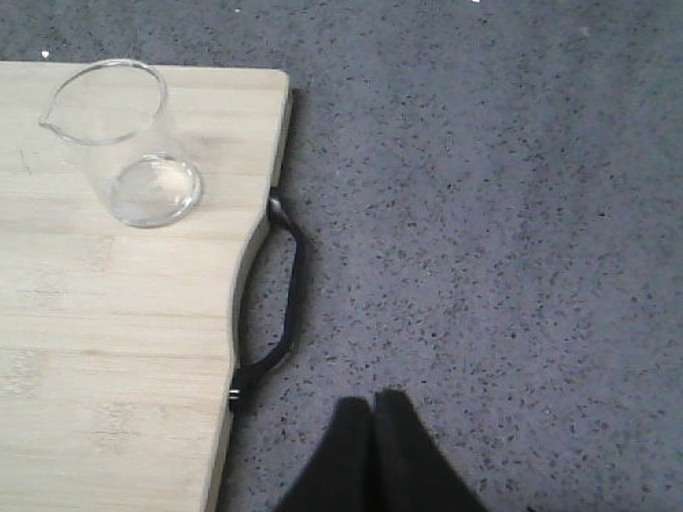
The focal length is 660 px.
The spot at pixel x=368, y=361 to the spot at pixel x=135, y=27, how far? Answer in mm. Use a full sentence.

Going straight from the spot at pixel x=368, y=361 to the spot at pixel x=135, y=27 covers 275 mm.

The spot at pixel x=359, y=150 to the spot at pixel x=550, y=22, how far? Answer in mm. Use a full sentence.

Going straight from the spot at pixel x=359, y=150 to the spot at pixel x=550, y=22 covers 160 mm.

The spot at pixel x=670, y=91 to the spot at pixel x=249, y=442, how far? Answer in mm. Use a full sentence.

Going straight from the spot at pixel x=670, y=91 to the spot at pixel x=249, y=442 covers 300 mm.

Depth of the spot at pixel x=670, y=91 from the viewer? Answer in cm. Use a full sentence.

Looking through the camera, the spot at pixel x=670, y=91 is about 37.5 cm away.

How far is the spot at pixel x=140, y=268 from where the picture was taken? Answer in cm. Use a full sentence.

From where the picture was taken, the spot at pixel x=140, y=268 is about 30.5 cm away.

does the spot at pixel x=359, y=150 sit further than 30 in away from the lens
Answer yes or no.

no

